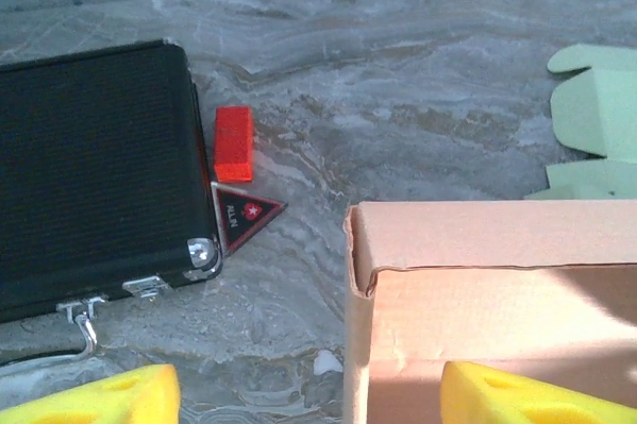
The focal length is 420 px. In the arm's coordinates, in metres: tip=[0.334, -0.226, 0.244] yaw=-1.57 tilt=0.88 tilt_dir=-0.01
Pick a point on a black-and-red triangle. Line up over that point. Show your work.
Black-and-red triangle: at (241, 215)
Going straight down, the gripper lands at: (300, 411)
Gap right in the picture: about -0.050 m
Gap up in the picture: about 0.150 m
Picture right, in the arm's axes = (cos(yaw), sin(yaw)) = (cos(-1.57), sin(-1.57)) = (0.001, -1.000)
Picture up, in the arm's axes = (-sin(yaw), cos(yaw)) = (1.000, 0.001)
Move = gap right * picture right + gap up * picture up = -0.050 * (0.001, -1.000) + 0.150 * (1.000, 0.001) = (0.150, 0.050) m
Target = tip + move = (0.334, -0.226) + (0.150, 0.050) = (0.484, -0.176) m
Distance to move = sqrt(0.150^2 + 0.050^2) = 0.158 m
Lined up before moving (within 0.02 m)? 0.158 >= 0.02, so no
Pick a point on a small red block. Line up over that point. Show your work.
Small red block: at (234, 141)
Going straight down, the gripper lands at: (300, 411)
Gap right in the picture: about -0.058 m
Gap up in the picture: about 0.206 m
Picture right, in the arm's axes = (cos(yaw), sin(yaw)) = (cos(-1.57), sin(-1.57)) = (0.001, -1.000)
Picture up, in the arm's axes = (-sin(yaw), cos(yaw)) = (1.000, 0.001)
Move = gap right * picture right + gap up * picture up = -0.058 * (0.001, -1.000) + 0.206 * (1.000, 0.001) = (0.206, 0.058) m
Target = tip + move = (0.334, -0.226) + (0.206, 0.058) = (0.540, -0.168) m
Distance to move = sqrt(0.206^2 + 0.058^2) = 0.214 m
Lined up before moving (within 0.02 m)? 0.214 >= 0.02, so no
